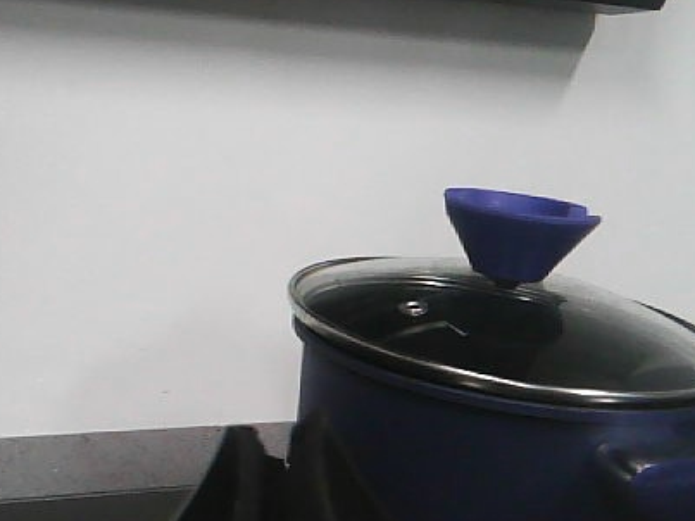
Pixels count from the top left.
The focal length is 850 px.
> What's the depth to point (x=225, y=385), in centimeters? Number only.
59.3
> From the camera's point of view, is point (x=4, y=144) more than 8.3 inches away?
Yes
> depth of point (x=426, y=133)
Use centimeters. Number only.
60.8
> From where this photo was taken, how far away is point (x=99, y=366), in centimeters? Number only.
55.6
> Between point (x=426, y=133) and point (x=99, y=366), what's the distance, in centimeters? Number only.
27.8
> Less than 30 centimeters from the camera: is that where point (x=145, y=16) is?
No
